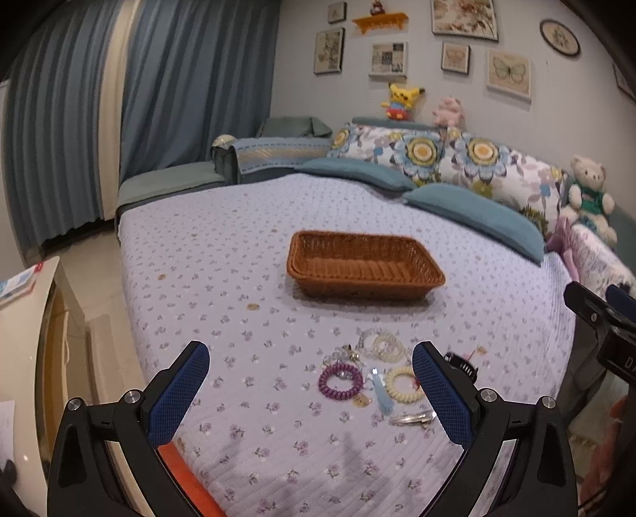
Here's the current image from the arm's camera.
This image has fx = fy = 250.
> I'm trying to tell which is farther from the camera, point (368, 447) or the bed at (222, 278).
the bed at (222, 278)
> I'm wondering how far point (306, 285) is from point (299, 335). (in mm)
94 mm
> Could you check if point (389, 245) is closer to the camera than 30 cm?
no
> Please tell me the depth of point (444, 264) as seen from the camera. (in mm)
604 mm
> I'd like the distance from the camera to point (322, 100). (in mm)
1713 mm
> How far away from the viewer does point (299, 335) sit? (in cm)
35.3 cm
